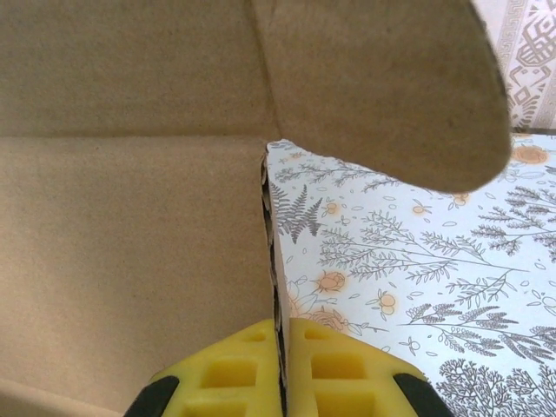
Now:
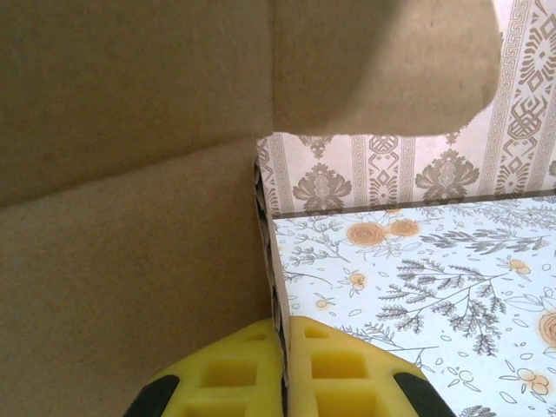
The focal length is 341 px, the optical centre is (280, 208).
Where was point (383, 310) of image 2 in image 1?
[480, 228]
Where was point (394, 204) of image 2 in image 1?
[525, 128]
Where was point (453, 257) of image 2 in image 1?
out of view
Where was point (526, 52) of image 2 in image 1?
out of view
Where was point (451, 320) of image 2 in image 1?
[552, 252]
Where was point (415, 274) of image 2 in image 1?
[526, 203]
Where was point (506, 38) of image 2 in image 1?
out of view
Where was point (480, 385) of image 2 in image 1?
out of view
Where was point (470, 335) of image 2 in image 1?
out of view
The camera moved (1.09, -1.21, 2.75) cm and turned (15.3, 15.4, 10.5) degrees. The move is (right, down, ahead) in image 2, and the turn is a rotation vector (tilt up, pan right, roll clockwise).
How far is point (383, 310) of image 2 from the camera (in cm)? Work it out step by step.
In image 1: (480, 228)
Lens distortion: small
With the camera's turn undone = (480, 228) rotated by (-15.3, -15.4, -10.5) degrees = (384, 288)
Parallax in y = 288 - 310 = -22 px
Pixels from centre = 288 - 208 = 80 px
Depth = (focal length * move down - pixels from centre * move ahead) / parallax = (341 * (-1.21) - 80 * 2.75) / (-22) = (-412.61 - 220) / (-22) = -632.61 / (-22) = 28.8 cm
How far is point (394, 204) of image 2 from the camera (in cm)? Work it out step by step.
In image 1: (525, 128)
Lens distortion: small
With the camera's turn undone = (525, 128) rotated by (-15.3, -15.4, -10.5) degrees = (393, 196)
Parallax in y = 196 - 204 = -8 px, too small to triangulate
Depth: about 40.5 cm
